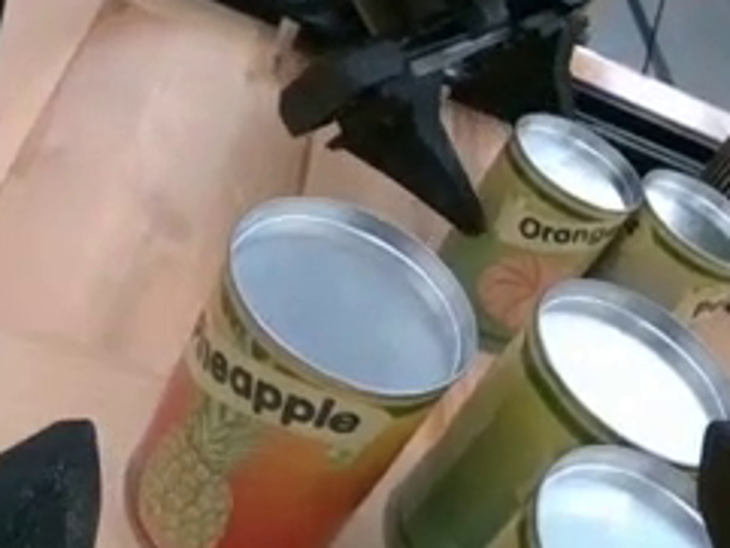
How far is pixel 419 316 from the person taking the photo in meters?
0.261

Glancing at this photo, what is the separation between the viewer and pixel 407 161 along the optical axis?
17.34 inches

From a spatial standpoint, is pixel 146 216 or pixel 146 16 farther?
pixel 146 16

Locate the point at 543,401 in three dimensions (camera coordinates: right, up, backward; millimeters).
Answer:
(48, -35, -268)

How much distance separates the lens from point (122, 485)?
0.301 metres

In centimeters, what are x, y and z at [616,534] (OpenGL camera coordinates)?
(5.9, -6.1, -23.1)

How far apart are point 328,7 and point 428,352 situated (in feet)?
1.389

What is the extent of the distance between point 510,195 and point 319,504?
226 millimetres

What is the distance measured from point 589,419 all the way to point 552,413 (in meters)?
0.010

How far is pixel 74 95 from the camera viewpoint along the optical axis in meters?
0.503

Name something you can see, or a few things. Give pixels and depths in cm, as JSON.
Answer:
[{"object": "pineapple can", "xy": [283, 392], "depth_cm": 23.9}]

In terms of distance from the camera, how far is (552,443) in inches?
10.57

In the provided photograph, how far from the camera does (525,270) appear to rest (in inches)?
18.52

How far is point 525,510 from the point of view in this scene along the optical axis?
22.7 centimetres

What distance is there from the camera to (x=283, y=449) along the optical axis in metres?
0.250

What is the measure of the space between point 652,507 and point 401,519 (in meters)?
0.100

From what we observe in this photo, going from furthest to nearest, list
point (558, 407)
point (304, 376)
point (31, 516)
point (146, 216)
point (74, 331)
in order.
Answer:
point (146, 216)
point (74, 331)
point (558, 407)
point (304, 376)
point (31, 516)

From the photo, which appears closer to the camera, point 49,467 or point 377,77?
point 49,467
